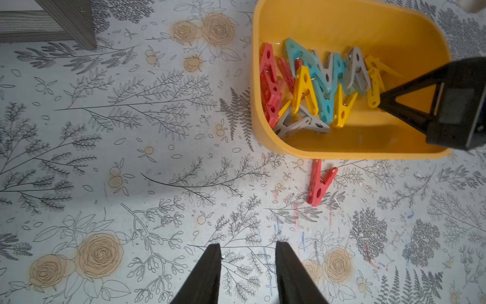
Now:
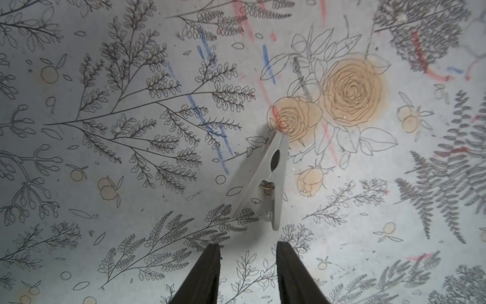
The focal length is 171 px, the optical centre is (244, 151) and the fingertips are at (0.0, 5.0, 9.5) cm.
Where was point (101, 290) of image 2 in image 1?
out of view
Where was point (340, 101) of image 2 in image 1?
[331, 267]
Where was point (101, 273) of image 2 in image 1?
out of view
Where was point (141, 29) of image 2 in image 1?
[251, 210]
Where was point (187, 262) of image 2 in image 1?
out of view
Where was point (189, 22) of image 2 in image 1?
[273, 213]
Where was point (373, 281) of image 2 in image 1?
out of view
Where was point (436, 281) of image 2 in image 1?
out of view
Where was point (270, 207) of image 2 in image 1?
out of view
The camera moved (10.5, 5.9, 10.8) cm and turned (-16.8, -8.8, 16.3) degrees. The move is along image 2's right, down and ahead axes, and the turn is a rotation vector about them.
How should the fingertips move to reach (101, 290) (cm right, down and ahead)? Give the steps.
In image 1: out of view, so can't triangulate
Estimated depth ≈ 11.3 cm
Right of the camera ≈ -9.5 cm
Down from the camera ≈ 8.6 cm
From the fingertips = (right, down, depth) - fingertips = (-9.5, 8.6, 11.3) - (0.0, 5.0, 9.5) = (-9.5, 3.6, 1.8) cm
If I closed now, would that point be between the fingertips? no
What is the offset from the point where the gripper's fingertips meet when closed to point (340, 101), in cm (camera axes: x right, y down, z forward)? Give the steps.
In image 1: (331, 267)
Lens distortion: small, but non-square pixels can throw off triangulation
Estimated depth ≈ 10.3 cm
Right of the camera ≈ 5.8 cm
Down from the camera ≈ -2.8 cm
From the fingertips = (right, down, depth) - fingertips = (5.8, -2.8, 10.3) - (0.0, 5.0, 9.5) = (5.8, -7.8, 0.8) cm
If I closed now, would that point be between the fingertips? no
